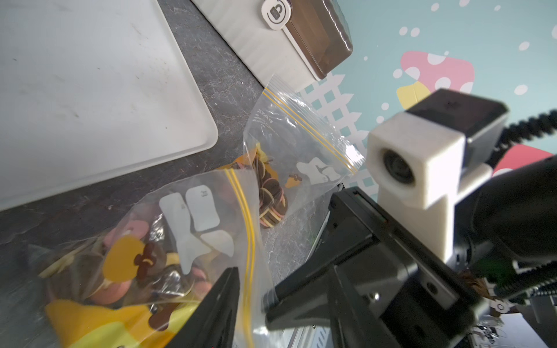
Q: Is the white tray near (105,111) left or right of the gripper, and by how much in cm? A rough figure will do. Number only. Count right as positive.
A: -19
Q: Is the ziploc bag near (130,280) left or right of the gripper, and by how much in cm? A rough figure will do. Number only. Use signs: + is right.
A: -10
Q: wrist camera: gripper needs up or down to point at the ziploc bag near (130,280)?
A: down
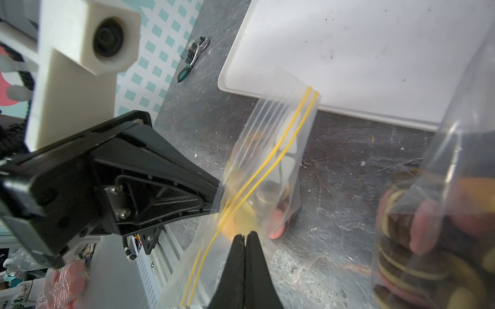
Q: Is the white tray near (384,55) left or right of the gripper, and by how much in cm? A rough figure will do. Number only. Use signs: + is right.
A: +15
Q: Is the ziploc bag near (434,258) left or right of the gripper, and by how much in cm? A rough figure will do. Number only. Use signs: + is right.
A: +10
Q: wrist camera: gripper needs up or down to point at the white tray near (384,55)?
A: up
